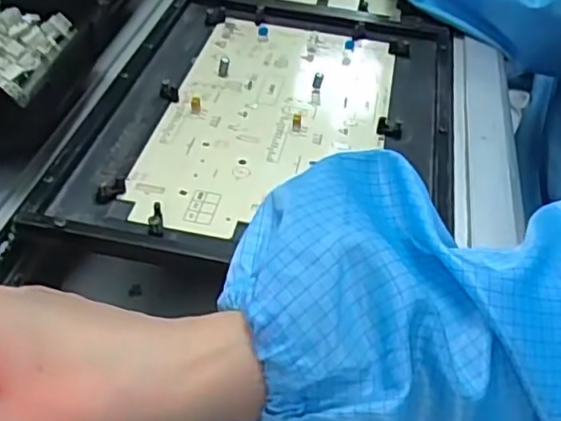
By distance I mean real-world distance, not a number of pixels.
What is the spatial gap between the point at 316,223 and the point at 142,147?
247mm

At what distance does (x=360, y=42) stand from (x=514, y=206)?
0.702 feet

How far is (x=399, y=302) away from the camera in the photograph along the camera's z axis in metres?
0.221

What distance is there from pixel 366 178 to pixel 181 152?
0.687ft

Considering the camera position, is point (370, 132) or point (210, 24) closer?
point (370, 132)

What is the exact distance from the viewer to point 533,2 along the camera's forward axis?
0.537 metres

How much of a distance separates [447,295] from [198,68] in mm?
356

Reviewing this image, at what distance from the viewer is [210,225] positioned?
414mm

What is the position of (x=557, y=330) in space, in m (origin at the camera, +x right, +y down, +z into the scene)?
(0.109, 0.047, 0.248)

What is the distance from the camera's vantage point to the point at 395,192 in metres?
0.290

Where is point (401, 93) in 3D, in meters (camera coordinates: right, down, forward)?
(0.106, -0.103, 0.552)

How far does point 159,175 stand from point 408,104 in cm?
22.7

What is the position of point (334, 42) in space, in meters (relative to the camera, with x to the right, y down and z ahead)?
(0.051, -0.156, 0.588)

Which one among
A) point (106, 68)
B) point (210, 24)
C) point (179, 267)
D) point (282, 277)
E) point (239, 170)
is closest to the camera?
point (282, 277)

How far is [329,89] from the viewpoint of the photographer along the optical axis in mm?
536

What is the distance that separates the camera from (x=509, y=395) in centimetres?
25.3

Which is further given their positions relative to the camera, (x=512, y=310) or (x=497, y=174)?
(x=497, y=174)

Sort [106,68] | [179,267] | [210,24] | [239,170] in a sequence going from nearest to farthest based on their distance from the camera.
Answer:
[179,267] < [239,170] < [106,68] < [210,24]

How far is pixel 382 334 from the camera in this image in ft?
0.742

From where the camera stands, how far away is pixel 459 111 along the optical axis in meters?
0.525

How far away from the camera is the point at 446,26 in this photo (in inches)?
23.69

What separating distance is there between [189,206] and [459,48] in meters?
0.322

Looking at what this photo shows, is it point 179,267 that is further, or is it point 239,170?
point 239,170
